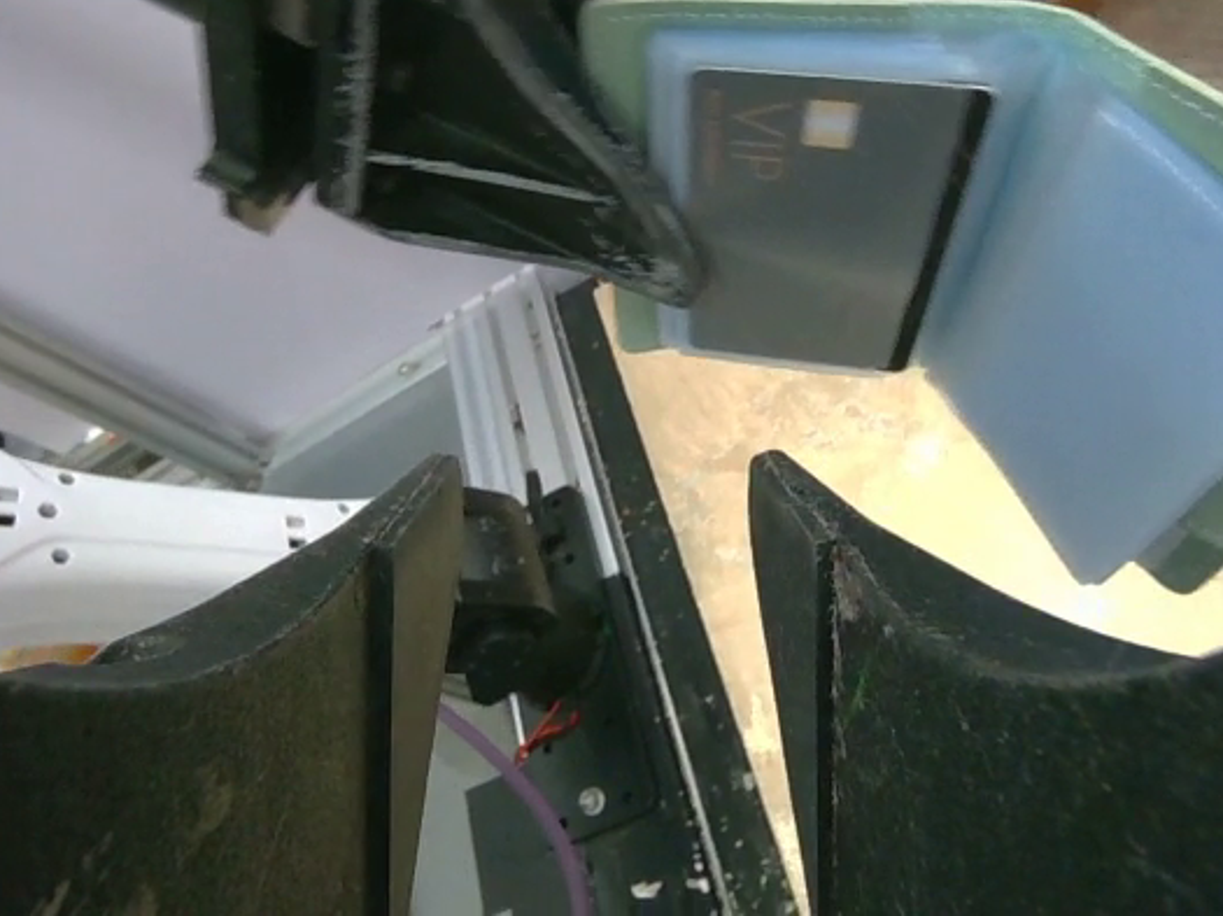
the black credit card est. width (inches): 2
camera range to the holder (inches): 6
the black credit card depth (inches): 7
